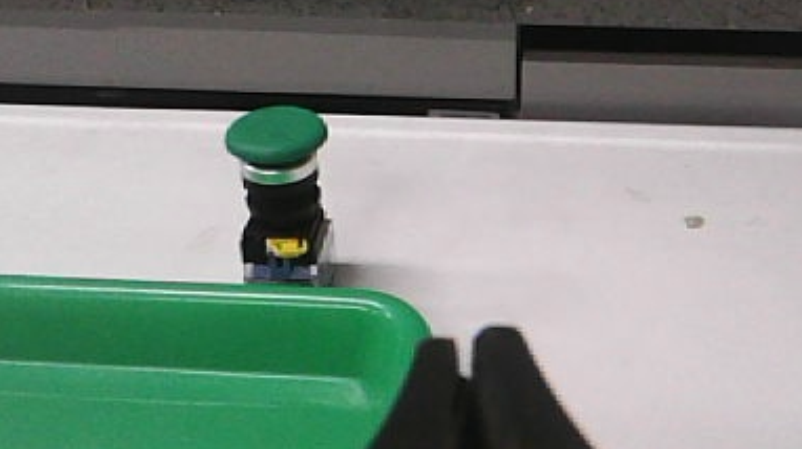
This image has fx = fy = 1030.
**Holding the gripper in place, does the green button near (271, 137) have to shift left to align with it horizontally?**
no

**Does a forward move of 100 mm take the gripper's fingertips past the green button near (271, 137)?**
no

